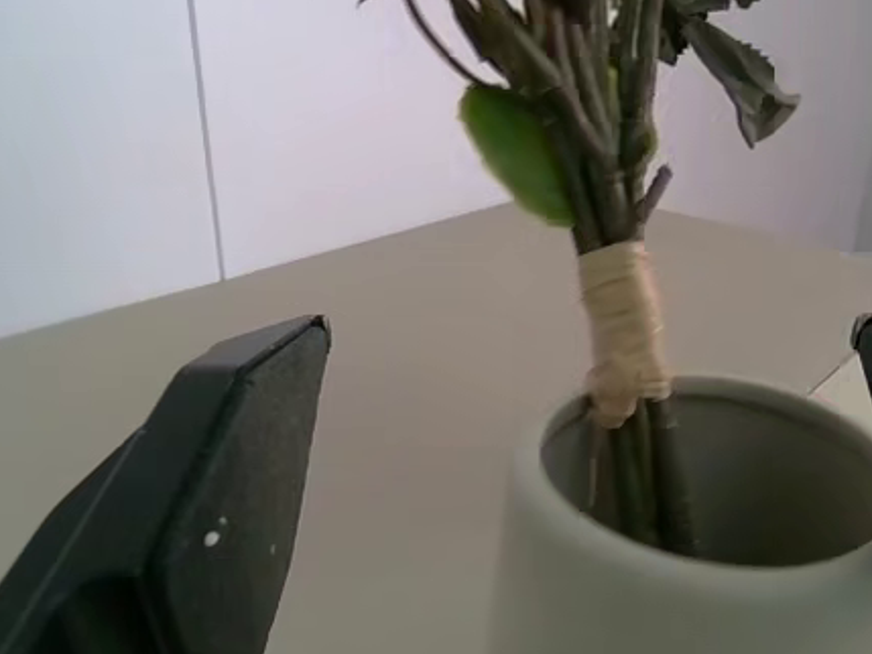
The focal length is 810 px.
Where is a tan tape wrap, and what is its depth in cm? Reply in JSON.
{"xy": [620, 293], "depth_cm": 12.9}
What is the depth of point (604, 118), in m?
0.125
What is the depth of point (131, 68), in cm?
51.9
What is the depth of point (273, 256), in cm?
64.9
